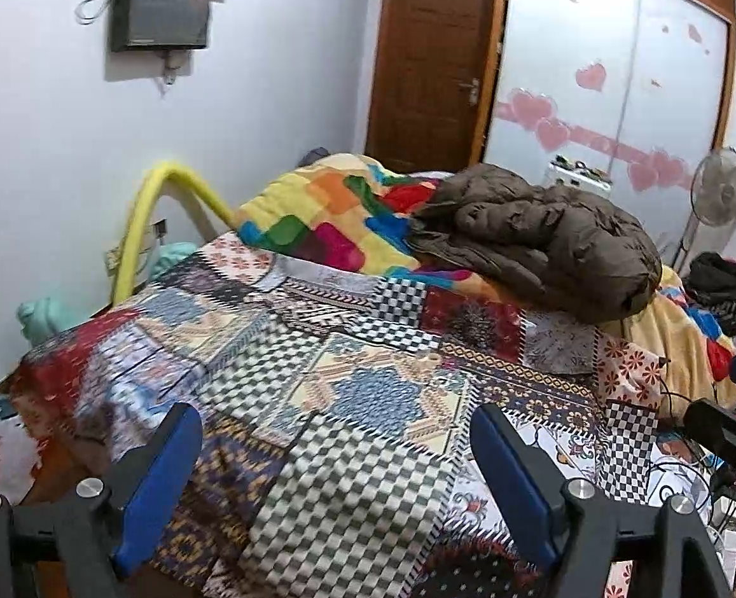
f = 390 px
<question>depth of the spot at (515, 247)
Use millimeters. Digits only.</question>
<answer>702</answer>
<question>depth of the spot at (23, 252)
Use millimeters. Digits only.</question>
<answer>785</answer>
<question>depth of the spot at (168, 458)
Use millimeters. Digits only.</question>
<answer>86</answer>
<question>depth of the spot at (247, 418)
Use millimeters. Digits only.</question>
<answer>456</answer>
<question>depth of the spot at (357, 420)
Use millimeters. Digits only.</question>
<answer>477</answer>
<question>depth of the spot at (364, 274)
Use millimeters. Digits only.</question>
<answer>809</answer>
